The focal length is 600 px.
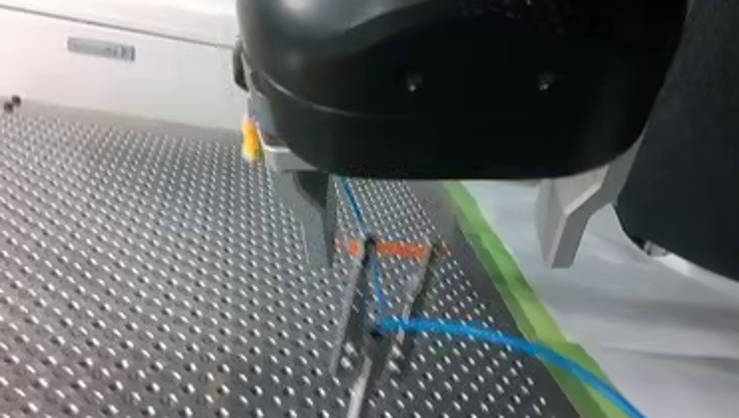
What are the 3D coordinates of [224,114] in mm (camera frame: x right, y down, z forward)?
(-300, -195, 1275)

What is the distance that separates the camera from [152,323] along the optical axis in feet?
1.370

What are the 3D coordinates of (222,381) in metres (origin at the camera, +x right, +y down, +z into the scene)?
(-0.092, 0.107, 0.377)

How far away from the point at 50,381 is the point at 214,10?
101.4 centimetres

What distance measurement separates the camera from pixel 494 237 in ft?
2.264

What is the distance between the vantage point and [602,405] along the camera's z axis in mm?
432

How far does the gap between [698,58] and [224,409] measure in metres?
0.751

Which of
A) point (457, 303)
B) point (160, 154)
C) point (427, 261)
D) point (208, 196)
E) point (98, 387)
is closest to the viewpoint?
point (427, 261)

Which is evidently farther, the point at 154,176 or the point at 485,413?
the point at 154,176

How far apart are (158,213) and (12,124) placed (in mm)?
260

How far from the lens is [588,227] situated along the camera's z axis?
0.835 meters

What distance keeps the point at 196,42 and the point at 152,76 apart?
110 millimetres

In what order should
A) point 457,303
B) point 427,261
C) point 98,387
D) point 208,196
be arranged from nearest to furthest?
point 427,261 < point 98,387 < point 457,303 < point 208,196

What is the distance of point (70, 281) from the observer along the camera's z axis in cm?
44.5

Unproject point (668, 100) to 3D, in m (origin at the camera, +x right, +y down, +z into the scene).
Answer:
(0.414, -0.150, 0.833)

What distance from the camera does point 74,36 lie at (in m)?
1.187

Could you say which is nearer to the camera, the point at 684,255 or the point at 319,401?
the point at 319,401

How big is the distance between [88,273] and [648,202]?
0.726m

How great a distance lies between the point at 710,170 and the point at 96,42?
1.086m

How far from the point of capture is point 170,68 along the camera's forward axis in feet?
4.048

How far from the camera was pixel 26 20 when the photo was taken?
3.814 ft

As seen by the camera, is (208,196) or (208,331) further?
(208,196)

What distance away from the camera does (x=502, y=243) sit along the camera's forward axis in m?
0.680
